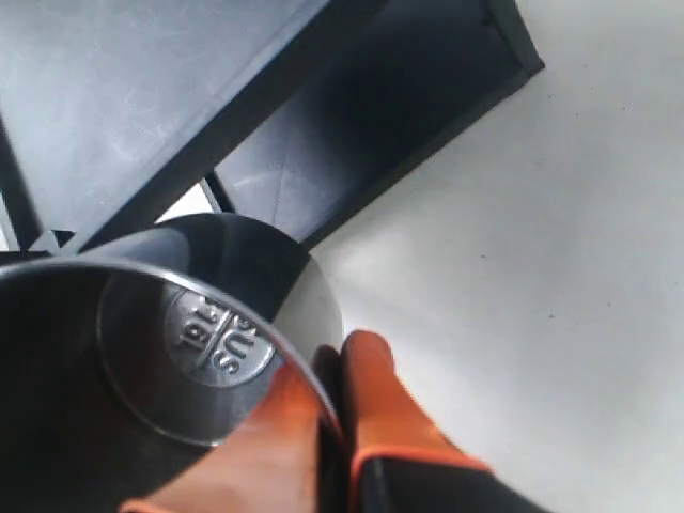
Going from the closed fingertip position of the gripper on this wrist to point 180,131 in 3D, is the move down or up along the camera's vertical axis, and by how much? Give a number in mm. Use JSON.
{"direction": "up", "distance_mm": 71}

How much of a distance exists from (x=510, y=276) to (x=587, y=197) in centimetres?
6.1

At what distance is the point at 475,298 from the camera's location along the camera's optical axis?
1.066ft

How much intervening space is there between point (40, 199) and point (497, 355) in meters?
0.262

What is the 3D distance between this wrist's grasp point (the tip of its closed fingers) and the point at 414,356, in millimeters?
232

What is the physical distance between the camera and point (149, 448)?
14.1 cm

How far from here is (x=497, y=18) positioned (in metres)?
0.307

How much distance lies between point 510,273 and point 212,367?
0.218m

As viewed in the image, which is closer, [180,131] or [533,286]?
[180,131]

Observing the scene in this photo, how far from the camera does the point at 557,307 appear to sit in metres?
0.302

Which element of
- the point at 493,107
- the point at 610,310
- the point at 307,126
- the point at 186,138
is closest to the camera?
the point at 186,138

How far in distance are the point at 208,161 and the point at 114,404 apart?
10.5cm

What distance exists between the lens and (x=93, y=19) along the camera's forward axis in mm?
246

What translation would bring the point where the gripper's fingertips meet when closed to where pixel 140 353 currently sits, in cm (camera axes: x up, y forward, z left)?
(-0.1, 2.5, 5.4)

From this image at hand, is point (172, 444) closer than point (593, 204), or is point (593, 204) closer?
point (172, 444)

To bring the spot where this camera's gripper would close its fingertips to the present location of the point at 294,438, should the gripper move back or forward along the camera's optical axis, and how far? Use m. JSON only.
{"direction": "back", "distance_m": 0.045}

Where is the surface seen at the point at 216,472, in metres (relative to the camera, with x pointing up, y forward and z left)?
(-0.030, 0.066, 0.015)

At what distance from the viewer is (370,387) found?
9.1 cm

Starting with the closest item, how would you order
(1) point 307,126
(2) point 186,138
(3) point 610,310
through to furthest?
(2) point 186,138
(3) point 610,310
(1) point 307,126

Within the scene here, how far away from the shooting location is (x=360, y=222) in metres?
0.367

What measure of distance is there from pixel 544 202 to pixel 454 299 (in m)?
0.079

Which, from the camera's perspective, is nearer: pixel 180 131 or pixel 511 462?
pixel 180 131

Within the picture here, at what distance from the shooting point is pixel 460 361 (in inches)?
12.89

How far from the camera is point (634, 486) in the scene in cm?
27.9

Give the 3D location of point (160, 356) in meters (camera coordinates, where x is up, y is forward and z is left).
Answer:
(-0.034, 0.146, 0.050)

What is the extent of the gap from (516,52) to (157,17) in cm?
18.9

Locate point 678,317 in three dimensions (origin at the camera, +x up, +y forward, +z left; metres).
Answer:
(-0.043, 0.274, -0.174)
